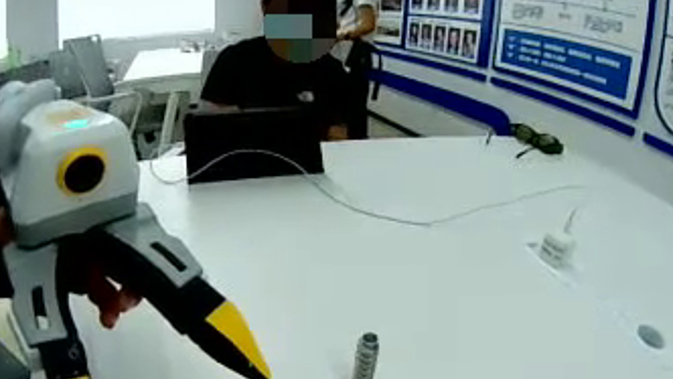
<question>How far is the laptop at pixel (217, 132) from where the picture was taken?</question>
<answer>It's 62.1 cm away.</answer>
